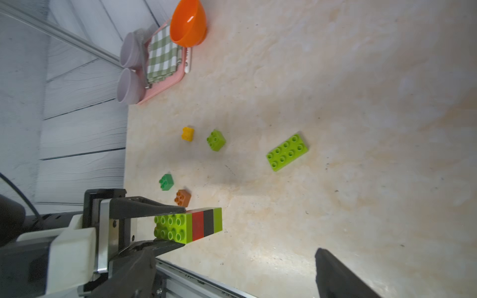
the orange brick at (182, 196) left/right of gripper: Left.
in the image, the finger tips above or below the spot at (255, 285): Above.
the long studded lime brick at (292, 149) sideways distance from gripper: 9.0 cm to the right.
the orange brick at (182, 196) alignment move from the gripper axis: 13.0 cm to the left / 17.1 cm down.
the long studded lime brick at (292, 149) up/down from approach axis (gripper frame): 2.1 cm down.
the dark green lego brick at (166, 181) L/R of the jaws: Left.
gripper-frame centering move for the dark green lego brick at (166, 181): 19.1 cm to the left / 16.9 cm down.
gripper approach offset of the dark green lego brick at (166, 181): 31.7 cm.
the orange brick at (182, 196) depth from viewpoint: 40.7 cm.
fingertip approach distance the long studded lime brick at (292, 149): 18.6 cm.
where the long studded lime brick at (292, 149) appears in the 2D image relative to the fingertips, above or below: Above.
